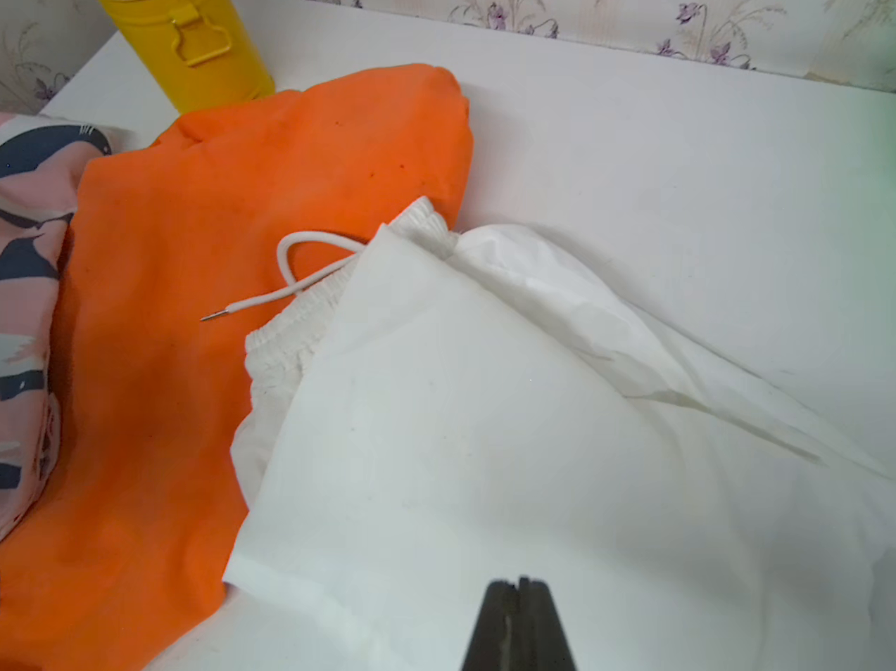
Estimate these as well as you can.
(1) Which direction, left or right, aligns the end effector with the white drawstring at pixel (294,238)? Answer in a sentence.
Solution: From the hand's current position, the white drawstring at pixel (294,238) is to the left.
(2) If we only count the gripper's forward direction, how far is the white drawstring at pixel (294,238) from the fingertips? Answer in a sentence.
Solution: Looking down the gripper's axis, the fingertips are behind the white drawstring at pixel (294,238) by 0.272m.
